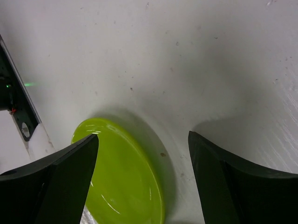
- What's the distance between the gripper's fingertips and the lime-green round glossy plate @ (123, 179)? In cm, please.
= 8.0
